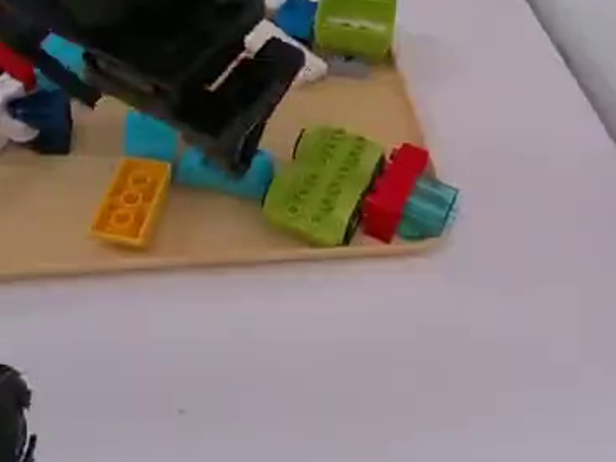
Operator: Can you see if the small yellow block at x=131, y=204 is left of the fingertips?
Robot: yep
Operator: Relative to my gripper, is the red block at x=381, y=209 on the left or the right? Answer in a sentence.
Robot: Measured against the claw, the red block at x=381, y=209 lies right.
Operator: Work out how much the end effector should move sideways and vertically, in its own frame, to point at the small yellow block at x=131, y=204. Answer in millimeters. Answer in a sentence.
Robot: To line the gripper up with the small yellow block at x=131, y=204 in its own frame, it should move 132mm left and 136mm down.
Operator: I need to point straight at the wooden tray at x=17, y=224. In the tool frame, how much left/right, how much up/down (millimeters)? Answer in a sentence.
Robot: The in-plane displacement from the gripper axis to the wooden tray at x=17, y=224 amounts to 203mm left and 145mm down.
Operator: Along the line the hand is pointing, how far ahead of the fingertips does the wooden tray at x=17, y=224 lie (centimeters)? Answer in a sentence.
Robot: The approach depth from the fingertips to the wooden tray at x=17, y=224 is about 28.1cm.
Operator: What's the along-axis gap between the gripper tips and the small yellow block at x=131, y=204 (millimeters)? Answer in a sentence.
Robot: For the fingertips to be even with the small yellow block at x=131, y=204, the arm must advance 291mm.
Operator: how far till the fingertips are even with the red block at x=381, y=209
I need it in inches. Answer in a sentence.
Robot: Looking down the gripper's axis, the fingertips are behind the red block at x=381, y=209 by 11.6in.
